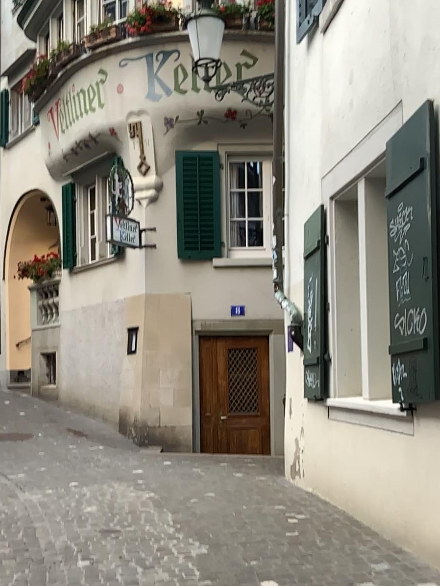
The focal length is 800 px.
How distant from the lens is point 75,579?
14.3 feet

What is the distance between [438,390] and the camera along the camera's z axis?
15.6ft

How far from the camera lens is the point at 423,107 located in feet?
15.2

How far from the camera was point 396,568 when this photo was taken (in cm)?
445

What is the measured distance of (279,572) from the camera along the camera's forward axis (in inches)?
175

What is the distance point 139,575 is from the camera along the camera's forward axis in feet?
14.5
